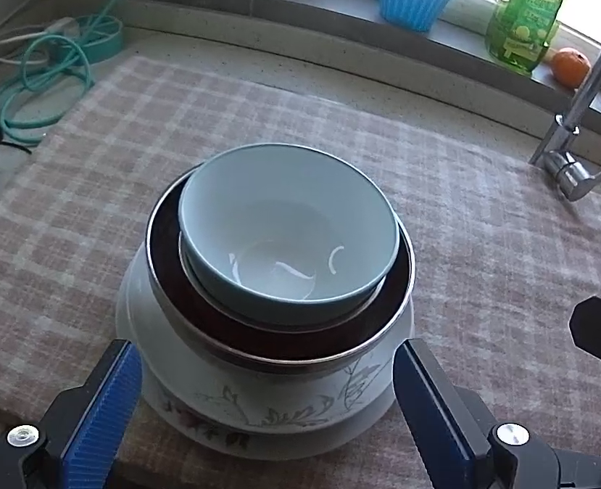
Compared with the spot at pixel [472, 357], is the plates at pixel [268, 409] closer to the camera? yes
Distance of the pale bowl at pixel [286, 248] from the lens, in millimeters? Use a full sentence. Measured from the camera, the pale bowl at pixel [286, 248] is 236 millimeters away.
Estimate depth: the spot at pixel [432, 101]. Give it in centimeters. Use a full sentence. The spot at pixel [432, 101] sits 63 centimeters from the camera.
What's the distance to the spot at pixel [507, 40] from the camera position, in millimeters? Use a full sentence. From the viewpoint of this photo, the spot at pixel [507, 40] is 562 millimeters away.
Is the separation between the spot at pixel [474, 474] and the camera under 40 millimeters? no
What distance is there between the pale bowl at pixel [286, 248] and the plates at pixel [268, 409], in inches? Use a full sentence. The straight-line distance between the pale bowl at pixel [286, 248] and the plates at pixel [268, 409] is 3 inches.
